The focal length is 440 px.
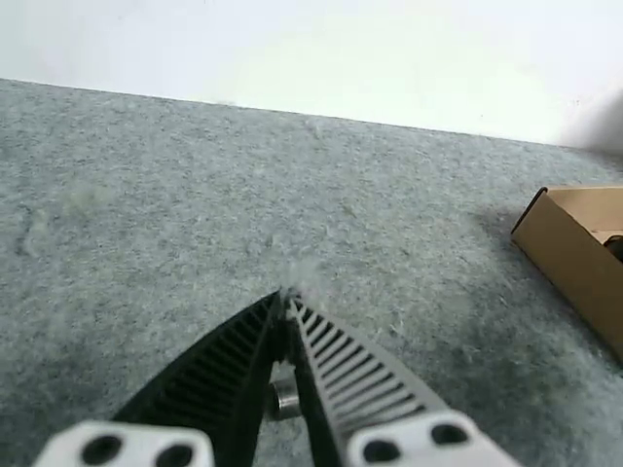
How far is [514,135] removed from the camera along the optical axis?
521 millimetres

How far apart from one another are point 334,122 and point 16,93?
0.29m

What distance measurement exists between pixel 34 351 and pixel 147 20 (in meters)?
0.29

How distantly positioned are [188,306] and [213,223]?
0.244 ft

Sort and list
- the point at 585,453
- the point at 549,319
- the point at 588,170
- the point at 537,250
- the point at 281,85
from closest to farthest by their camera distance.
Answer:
the point at 585,453 < the point at 549,319 < the point at 537,250 < the point at 281,85 < the point at 588,170

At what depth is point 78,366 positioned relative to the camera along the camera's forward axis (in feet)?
0.67

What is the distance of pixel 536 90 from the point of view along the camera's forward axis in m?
0.49

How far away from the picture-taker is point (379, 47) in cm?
42.6

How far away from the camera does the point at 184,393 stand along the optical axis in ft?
0.29

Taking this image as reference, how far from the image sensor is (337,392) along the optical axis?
3.54 inches

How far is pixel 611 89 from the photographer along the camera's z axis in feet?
1.64

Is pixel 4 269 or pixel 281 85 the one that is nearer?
pixel 4 269

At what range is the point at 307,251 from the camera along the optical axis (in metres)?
0.30

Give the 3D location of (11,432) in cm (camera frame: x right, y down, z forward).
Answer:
(-12.2, 8.0, 17.7)

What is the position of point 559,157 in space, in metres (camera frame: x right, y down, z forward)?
(0.286, -0.090, 0.509)

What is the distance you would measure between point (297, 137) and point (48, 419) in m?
0.30

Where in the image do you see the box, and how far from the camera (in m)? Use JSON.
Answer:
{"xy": [573, 242], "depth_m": 0.308}

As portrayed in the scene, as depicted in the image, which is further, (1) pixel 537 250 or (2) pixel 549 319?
(1) pixel 537 250
